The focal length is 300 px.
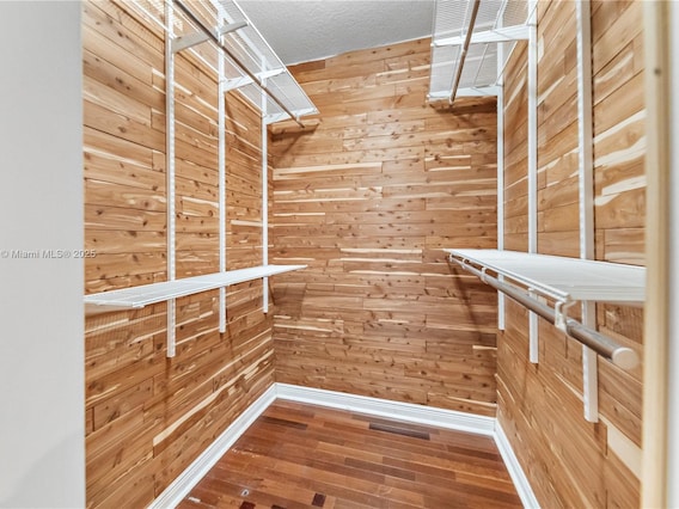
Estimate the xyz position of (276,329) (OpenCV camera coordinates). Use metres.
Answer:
(-0.52, 0.61, 2.38)

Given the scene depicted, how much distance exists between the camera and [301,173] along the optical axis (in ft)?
7.51

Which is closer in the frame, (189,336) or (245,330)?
(189,336)

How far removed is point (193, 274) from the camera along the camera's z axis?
58.2 inches

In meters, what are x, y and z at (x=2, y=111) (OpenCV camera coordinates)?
(-0.37, -0.16, 0.31)

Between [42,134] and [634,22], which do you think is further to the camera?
[634,22]

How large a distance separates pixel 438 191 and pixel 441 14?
0.98 m

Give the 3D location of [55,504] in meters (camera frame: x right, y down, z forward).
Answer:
(-0.36, 0.32, 0.36)

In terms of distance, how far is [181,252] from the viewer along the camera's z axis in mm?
1405

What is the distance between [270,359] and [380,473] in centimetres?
111

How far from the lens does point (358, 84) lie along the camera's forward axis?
2178mm

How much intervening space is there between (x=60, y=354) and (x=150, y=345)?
104cm

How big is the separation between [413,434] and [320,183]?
72.7 inches

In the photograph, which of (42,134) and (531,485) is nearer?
(42,134)

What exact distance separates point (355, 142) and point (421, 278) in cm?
110

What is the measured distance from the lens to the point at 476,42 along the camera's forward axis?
1.41 m

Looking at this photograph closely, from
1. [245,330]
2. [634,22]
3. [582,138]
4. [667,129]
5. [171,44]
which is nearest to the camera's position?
[667,129]

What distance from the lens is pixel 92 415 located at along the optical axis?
1.01 metres

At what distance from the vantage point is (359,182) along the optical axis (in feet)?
7.17

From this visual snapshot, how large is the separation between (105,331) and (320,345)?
1488 mm

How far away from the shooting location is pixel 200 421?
1.56m

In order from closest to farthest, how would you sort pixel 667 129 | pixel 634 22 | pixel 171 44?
pixel 667 129, pixel 634 22, pixel 171 44

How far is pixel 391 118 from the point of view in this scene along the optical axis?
213 centimetres
